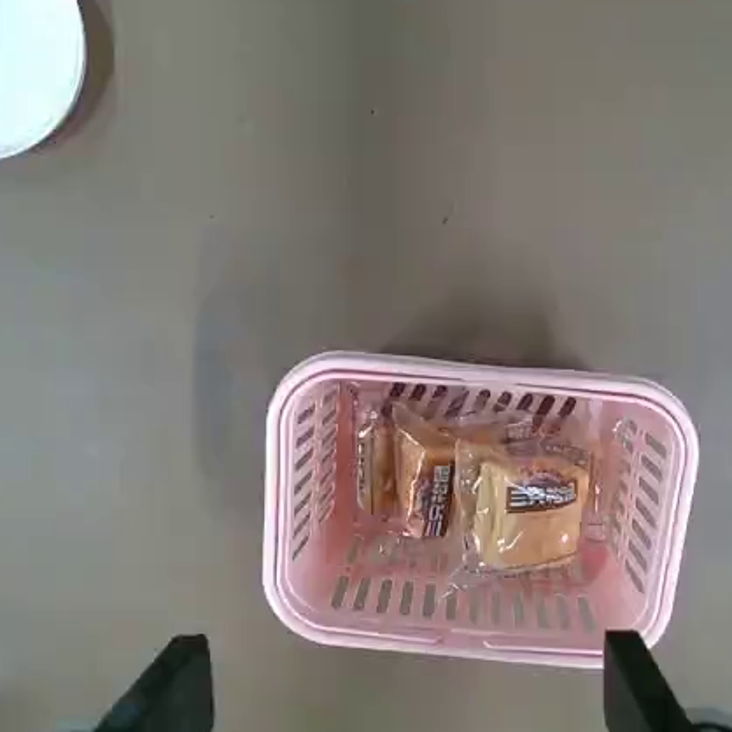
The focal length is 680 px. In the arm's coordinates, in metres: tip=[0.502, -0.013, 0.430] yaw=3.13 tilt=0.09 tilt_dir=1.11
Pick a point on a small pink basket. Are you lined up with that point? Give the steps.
Small pink basket: pixel (337, 592)
Going straight down, the gripper lands at: (460, 367)
Gap right in the image ≈ -0.090 m
Gap up in the image ≈ -0.155 m
Image right, in the arm's axes = (cos(yaw), sin(yaw)) = (cos(3.13), sin(3.13)) = (-1.000, 0.012)
Image up, in the arm's axes = (-sin(yaw), cos(yaw)) = (-0.012, -1.000)
Move = gap right × image right + gap up × image up = -0.090 × (-1.000, 0.012) + (-0.155) × (-0.012, -1.000) = (0.092, 0.154) m
Target = tip + move = (0.502, -0.013) + (0.092, 0.154) = (0.594, 0.141) m
Distance to move = √(0.092² + 0.154²) = 0.179 m
Lined up (within 0.02 m)? 0.179 ≥ 0.02, so no
